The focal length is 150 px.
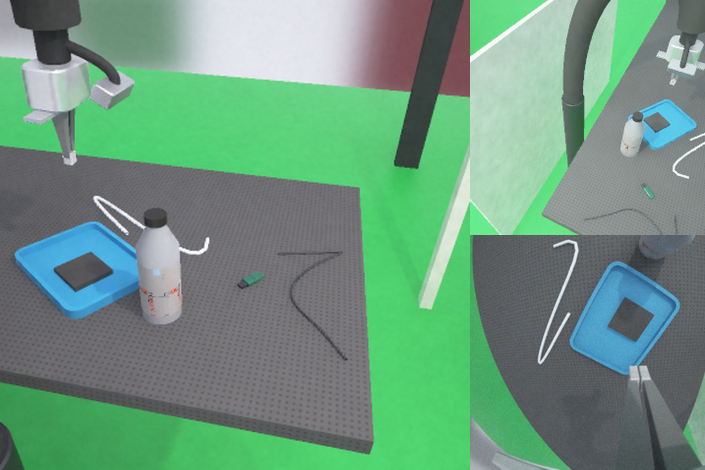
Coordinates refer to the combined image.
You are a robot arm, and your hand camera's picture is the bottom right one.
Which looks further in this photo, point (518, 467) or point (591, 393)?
point (591, 393)

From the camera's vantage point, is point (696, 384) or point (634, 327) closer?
point (634, 327)

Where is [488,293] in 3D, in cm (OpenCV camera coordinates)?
(-28.5, -15.8, 32.5)

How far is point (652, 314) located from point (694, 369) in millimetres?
192

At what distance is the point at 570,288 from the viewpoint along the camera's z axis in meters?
0.28

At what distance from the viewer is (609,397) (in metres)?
0.39

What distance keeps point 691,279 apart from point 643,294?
10.9 cm

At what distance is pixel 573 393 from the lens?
41.2 centimetres

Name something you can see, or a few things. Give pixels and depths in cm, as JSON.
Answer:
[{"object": "tile", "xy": [630, 319], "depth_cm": 27.2}, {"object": "tray", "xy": [604, 307], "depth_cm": 28.1}]

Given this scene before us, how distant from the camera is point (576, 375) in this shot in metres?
0.38

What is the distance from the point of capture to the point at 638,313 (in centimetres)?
26.2

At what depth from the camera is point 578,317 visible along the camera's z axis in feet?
1.00

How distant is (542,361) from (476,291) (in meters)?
0.30

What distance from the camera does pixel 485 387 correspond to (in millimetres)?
2083

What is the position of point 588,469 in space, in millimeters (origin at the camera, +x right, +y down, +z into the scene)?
(-46, 768, 755)

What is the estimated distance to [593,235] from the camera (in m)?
0.22

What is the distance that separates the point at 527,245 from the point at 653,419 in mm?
376

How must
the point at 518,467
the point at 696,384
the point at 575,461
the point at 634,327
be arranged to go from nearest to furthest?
the point at 518,467, the point at 634,327, the point at 696,384, the point at 575,461
